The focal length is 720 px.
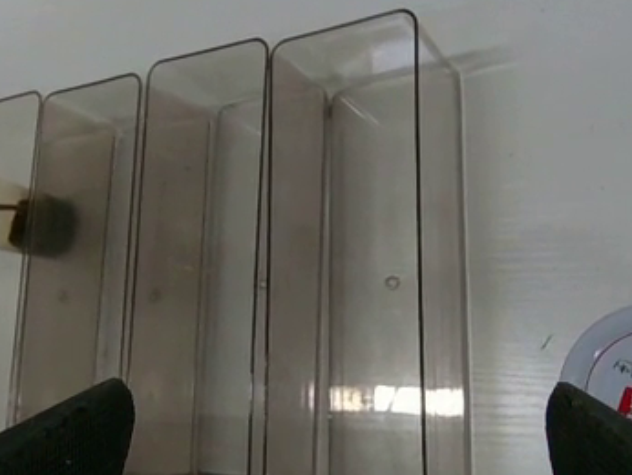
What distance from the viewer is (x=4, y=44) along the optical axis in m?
0.575

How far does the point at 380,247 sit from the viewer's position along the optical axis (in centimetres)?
37.8

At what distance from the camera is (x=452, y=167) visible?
368 mm

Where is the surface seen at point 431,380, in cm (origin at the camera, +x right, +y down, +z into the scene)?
(5.8, 7.1, 34.8)

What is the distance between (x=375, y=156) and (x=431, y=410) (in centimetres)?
13.9

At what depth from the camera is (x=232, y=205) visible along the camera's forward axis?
43.3cm

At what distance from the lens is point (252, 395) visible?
0.386 meters

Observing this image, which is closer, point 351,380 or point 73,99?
point 351,380

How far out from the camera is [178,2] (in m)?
0.491

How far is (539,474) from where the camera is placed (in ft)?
1.027

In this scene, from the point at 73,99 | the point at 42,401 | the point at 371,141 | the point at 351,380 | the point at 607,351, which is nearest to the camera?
the point at 607,351

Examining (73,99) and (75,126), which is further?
(75,126)

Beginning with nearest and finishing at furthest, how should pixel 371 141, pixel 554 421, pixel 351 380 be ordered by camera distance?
pixel 554 421, pixel 351 380, pixel 371 141

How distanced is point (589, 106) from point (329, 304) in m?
0.164

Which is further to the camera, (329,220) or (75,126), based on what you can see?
(75,126)

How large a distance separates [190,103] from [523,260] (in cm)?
22.1

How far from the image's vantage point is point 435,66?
380mm

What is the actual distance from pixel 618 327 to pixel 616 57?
16.8cm

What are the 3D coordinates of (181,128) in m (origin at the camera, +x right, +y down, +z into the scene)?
(-0.084, -0.067, 0.466)

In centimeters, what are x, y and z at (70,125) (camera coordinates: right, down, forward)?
(-16.0, -7.2, 48.8)

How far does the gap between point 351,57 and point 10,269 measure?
0.297 metres

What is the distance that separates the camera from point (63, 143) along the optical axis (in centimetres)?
51.5

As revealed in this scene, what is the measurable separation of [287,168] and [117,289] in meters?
0.159
